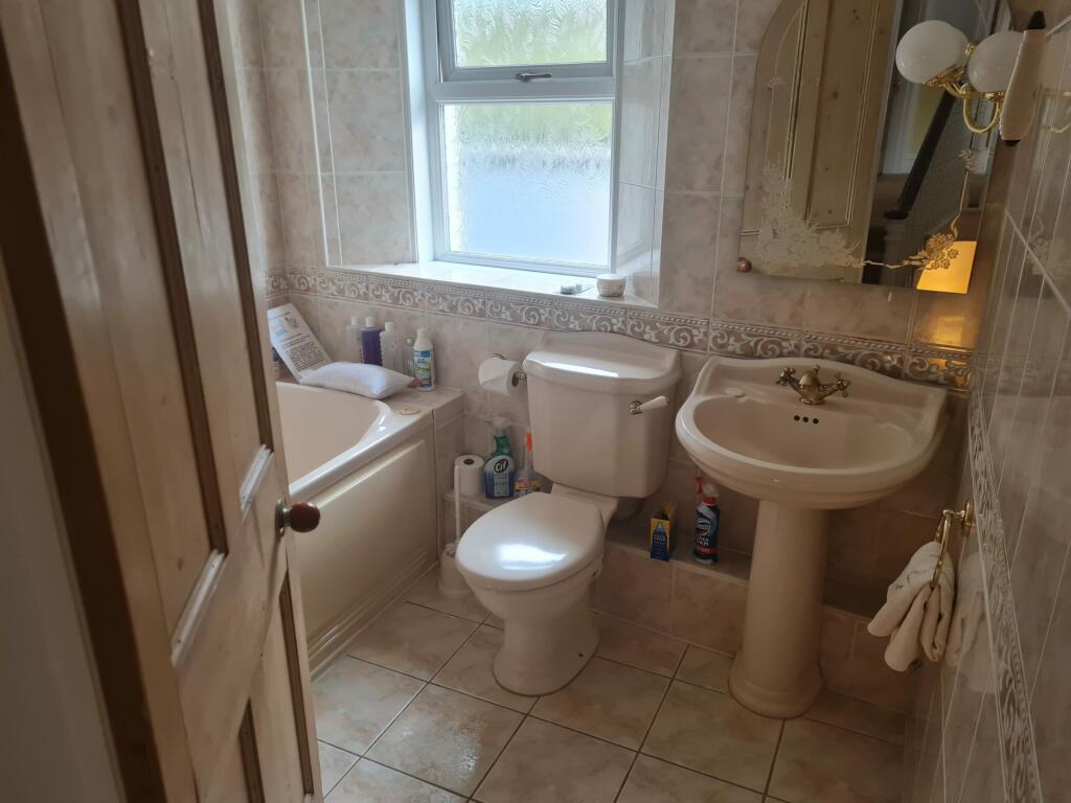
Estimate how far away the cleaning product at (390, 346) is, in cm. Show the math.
Opposite edges: (388, 321), (394, 371)
Actual size ≈ 17.7 cm
Apparent size = sqrt((394 - 388)^2 + (371 - 321)^2) = 50 px
Focal length ≈ 800 px
Distance = focal length * actual size / apparent size = 800 * 17.7 / 50 = 283.2 cm
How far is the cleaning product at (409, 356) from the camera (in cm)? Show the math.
Opposite edges: (409, 336), (409, 375)
Actual size ≈ 13.5 cm
Apparent size = 375 - 336 = 39 px
Distance = focal length * actual size / apparent size = 800 * 13.5 / 39 = 276.9 cm
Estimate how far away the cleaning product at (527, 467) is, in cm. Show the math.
Opposite edges: (528, 430), (528, 494)
Actual size ≈ 20.6 cm
Apparent size = 494 - 430 = 64 px
Distance = focal length * actual size / apparent size = 800 * 20.6 / 64 = 257.5 cm
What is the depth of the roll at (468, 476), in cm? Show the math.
Opposite edges: (469, 453), (469, 497)
Actual size ≈ 14.9 cm
Apparent size = 497 - 453 = 44 px
Distance = focal length * actual size / apparent size = 800 * 14.9 / 44 = 270.9 cm
